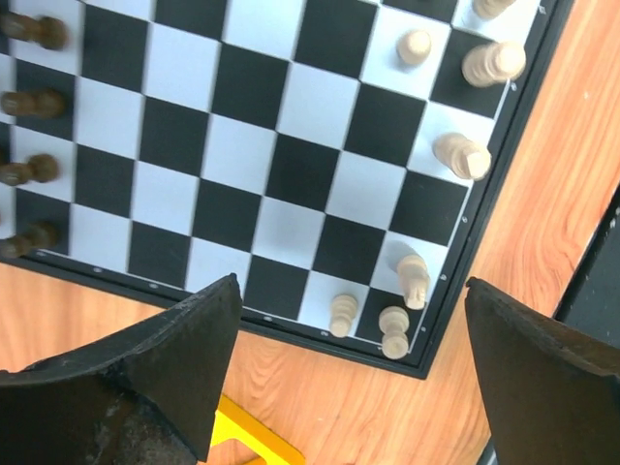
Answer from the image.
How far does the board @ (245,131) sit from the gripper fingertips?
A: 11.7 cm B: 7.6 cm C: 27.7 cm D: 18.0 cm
A
